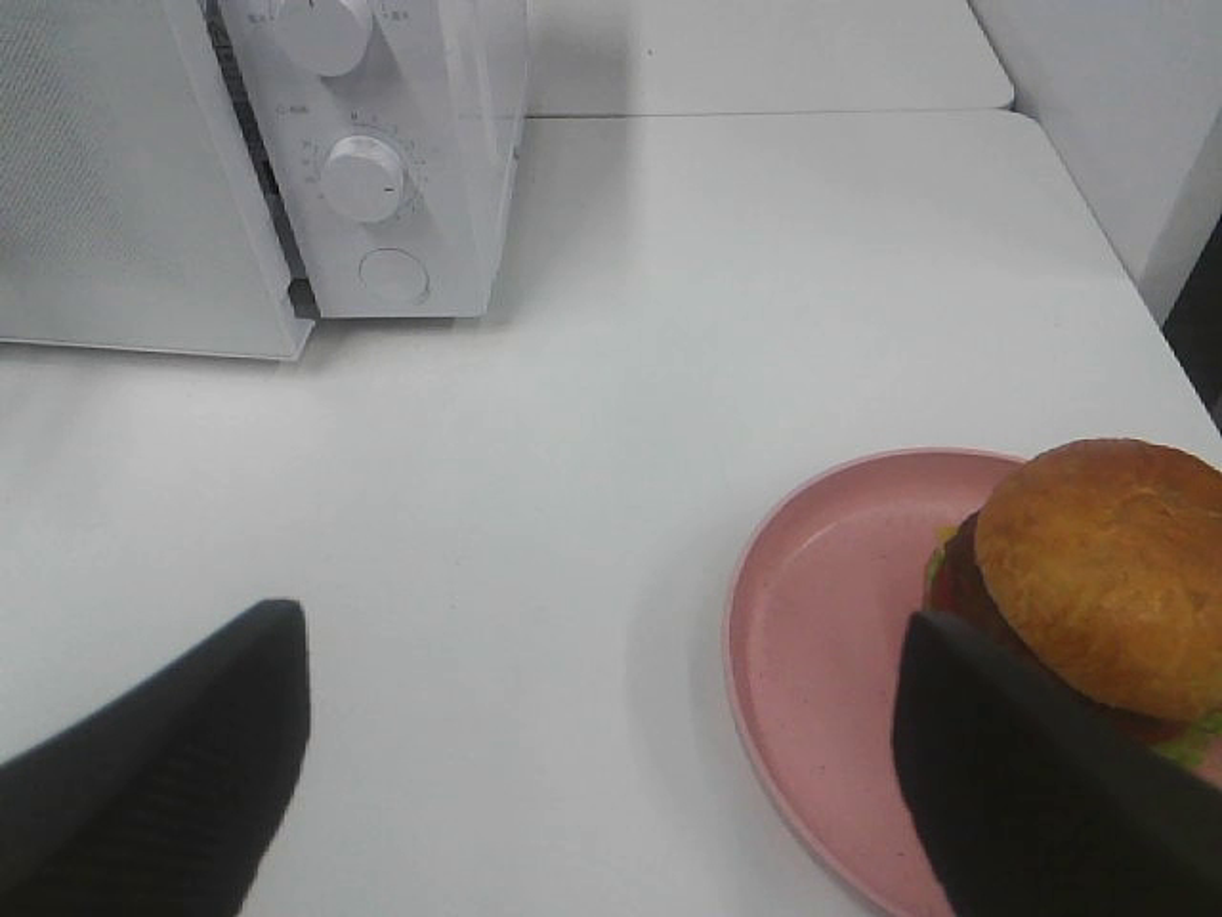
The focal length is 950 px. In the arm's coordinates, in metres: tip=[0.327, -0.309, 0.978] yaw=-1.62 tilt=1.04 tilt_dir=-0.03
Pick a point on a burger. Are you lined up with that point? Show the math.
Burger: at (1089, 562)
Going straight down, the gripper lands: below the picture
Error right in the picture ≈ 0.138 m
Error up in the picture ≈ 0.104 m
Picture right, in the arm's axes = (cos(yaw), sin(yaw)) = (cos(-1.62), sin(-1.62)) = (-0.049, -0.999)
Picture up, in the arm's axes = (-sin(yaw), cos(yaw)) = (0.999, -0.049)
Move = error right · picture right + error up · picture up = 0.138 · (-0.049, -0.999) + 0.104 · (0.999, -0.049) = (0.097, -0.143) m
Goal = tip + move = (0.327, -0.309) + (0.097, -0.143) = (0.424, -0.452) m
Length of the move = √(0.097² + (-0.143)²) = 0.173 m
Lined up (within 0.02 m)? 0.173 ≥ 0.02, so no
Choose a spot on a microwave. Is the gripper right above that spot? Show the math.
Microwave: at (231, 172)
Going straight down, the gripper lands: below the picture
Error right in the picture ≈ -0.175 m
Error up in the picture ≈ 0.326 m
Picture right, in the arm's axes = (cos(yaw), sin(yaw)) = (cos(-1.62), sin(-1.62)) = (-0.049, -0.999)
Picture up, in the arm's axes = (-sin(yaw), cos(yaw)) = (0.999, -0.049)
Move = error right · picture right + error up · picture up = -0.175 · (-0.049, -0.999) + 0.326 · (0.999, -0.049) = (0.334, 0.159) m
Goal = tip + move = (0.327, -0.309) + (0.334, 0.159) = (0.661, -0.150) m
Length of the move = √(0.334² + 0.159²) = 0.370 m
Lined up (within 0.02 m)? 0.370 ≥ 0.02, so no
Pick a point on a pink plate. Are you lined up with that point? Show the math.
Pink plate: at (825, 597)
Going straight down, the gripper lands: below the picture
Error right in the picture ≈ 0.082 m
Error up in the picture ≈ 0.142 m
Picture right, in the arm's axes = (cos(yaw), sin(yaw)) = (cos(-1.62), sin(-1.62)) = (-0.049, -0.999)
Picture up, in the arm's axes = (-sin(yaw), cos(yaw)) = (0.999, -0.049)
Move = error right · picture right + error up · picture up = 0.082 · (-0.049, -0.999) + 0.142 · (0.999, -0.049) = (0.138, -0.089) m
Goal = tip + move = (0.327, -0.309) + (0.138, -0.089) = (0.465, -0.398) m
Length of the move = √(0.138² + (-0.089)²) = 0.164 m
Lined up (within 0.02 m)? 0.164 ≥ 0.02, so no
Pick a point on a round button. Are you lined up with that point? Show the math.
Round button: at (392, 276)
Going straight down, the gripper lands: below the picture
Error right in the picture ≈ -0.116 m
Error up in the picture ≈ 0.332 m
Picture right, in the arm's axes = (cos(yaw), sin(yaw)) = (cos(-1.62), sin(-1.62)) = (-0.049, -0.999)
Picture up, in the arm's axes = (-sin(yaw), cos(yaw)) = (0.999, -0.049)
Move = error right · picture right + error up · picture up = -0.116 · (-0.049, -0.999) + 0.332 · (0.999, -0.049) = (0.337, 0.100) m
Goal = tip + move = (0.327, -0.309) + (0.337, 0.100) = (0.664, -0.209) m
Length of the move = √(0.337² + 0.100²) = 0.352 m
Lined up (within 0.02 m)? 0.352 ≥ 0.02, so no
